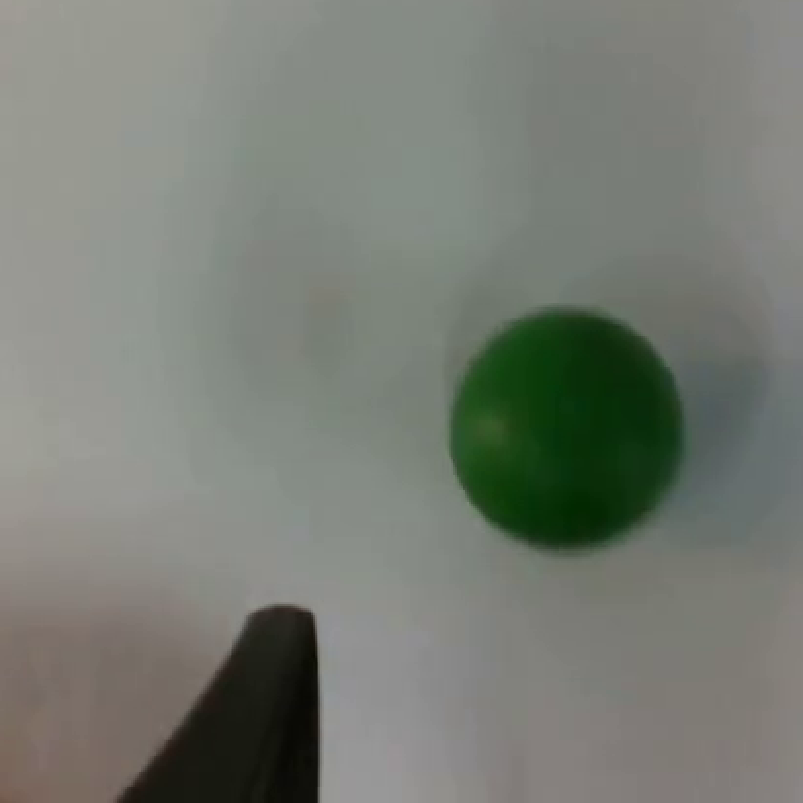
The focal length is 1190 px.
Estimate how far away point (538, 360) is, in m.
0.21
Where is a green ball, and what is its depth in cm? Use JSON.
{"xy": [569, 411], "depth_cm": 20.5}
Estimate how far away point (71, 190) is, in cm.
25.7
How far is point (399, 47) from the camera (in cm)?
25.7
